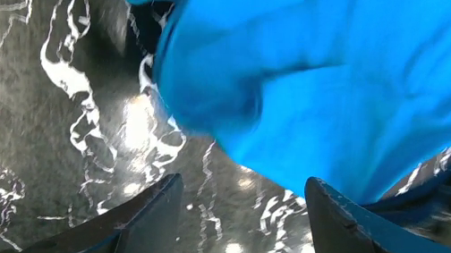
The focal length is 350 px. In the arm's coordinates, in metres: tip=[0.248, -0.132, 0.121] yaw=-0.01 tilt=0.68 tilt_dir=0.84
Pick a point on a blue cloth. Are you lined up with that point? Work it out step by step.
Blue cloth: pixel (335, 50)
Going straight down, the gripper lands at: (172, 116)
Gap right in the image ≈ 0.134 m
Gap up in the image ≈ 0.036 m
Image right, in the arm's axes = (cos(yaw), sin(yaw)) = (cos(-0.01), sin(-0.01)) = (1.000, -0.010)
Image up, in the arm's axes = (-sin(yaw), cos(yaw)) = (0.010, 1.000)
Move = gap right * image right + gap up * image up = 0.134 * (1.000, -0.010) + 0.036 * (0.010, 1.000) = (0.134, 0.035) m
Target = tip + move = (0.248, -0.132) + (0.134, 0.035) = (0.382, -0.097) m
Distance to move = sqrt(0.134^2 + 0.035^2) = 0.138 m
Lined up (within 0.02 m)? 0.138 >= 0.02, so no
